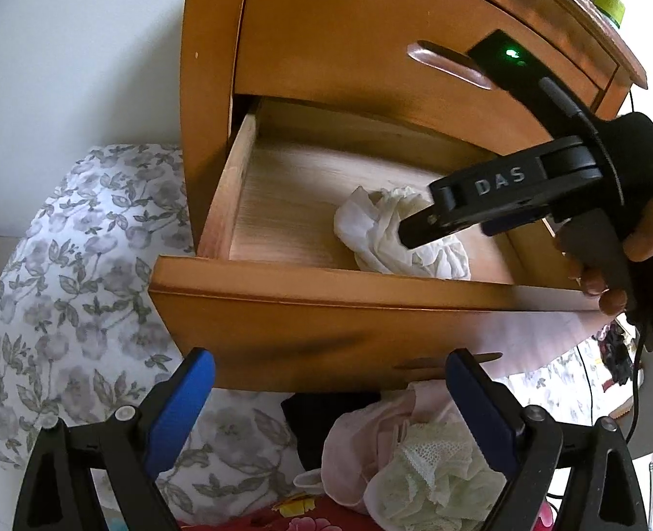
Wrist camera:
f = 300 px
Which of the surface at (138,421) or the open drawer at (330,290) is the shorter distance from the camera?

the surface at (138,421)

Is the gap between the camera and the surface at (197,317) smaller than 20 centimeters? Reply YES or NO.

YES

Roughly how far is the open drawer at (330,290) from the surface at (516,340) in the actual scene, in centimeters?

15.1 centimeters

